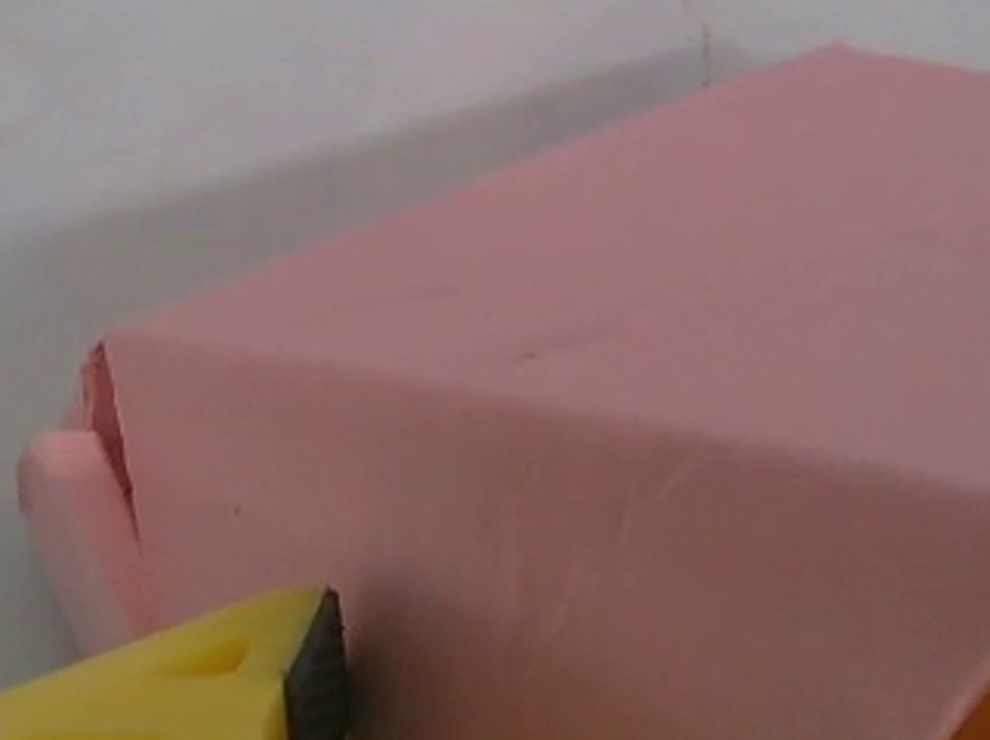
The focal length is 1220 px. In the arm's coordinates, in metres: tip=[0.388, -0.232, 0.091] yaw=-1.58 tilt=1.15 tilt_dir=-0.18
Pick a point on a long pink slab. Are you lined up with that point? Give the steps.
Long pink slab: pixel (686, 445)
Going straight down, the gripper lands at: (527, 656)
Error right in the picture ≈ 0.002 m
Error up in the picture ≈ 0.006 m
Picture right, in the arm's axes = (cos(yaw), sin(yaw)) = (cos(-1.58), sin(-1.58)) = (-0.009, -1.000)
Picture up, in the arm's axes = (-sin(yaw), cos(yaw)) = (1.000, -0.009)
Move = error right * picture right + error up * picture up = 0.002 * (-0.009, -1.000) + 0.006 * (1.000, -0.009) = (0.006, -0.002) m
Target = tip + move = (0.388, -0.232) + (0.006, -0.002) = (0.394, -0.234) m
Distance to move = sqrt(0.006^2 + (-0.002)^2) = 0.006 m
Lined up (within 0.02 m)? 0.006 < 0.02, so yes
